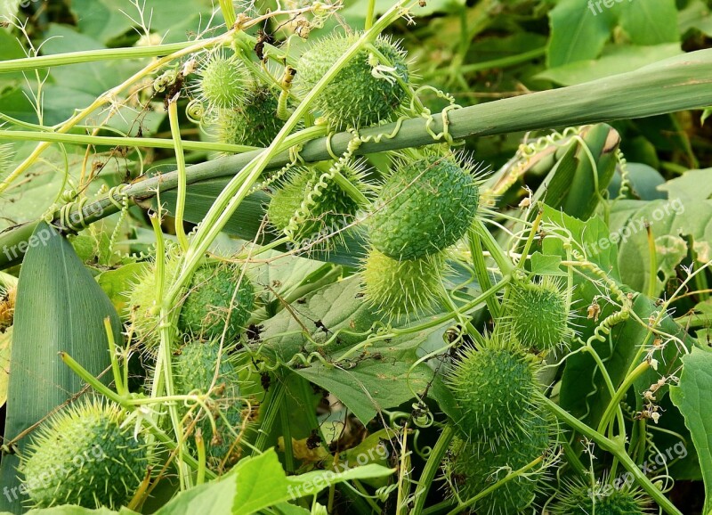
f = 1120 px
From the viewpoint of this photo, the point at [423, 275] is 44.2 cm away.
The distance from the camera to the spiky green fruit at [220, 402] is 39.8 cm.
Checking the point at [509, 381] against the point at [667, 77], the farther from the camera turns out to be the point at [509, 381].
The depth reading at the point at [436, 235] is 41.9 cm.
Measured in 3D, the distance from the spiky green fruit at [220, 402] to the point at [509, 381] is 11.3 cm.
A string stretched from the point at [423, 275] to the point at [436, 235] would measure 2.8 cm.
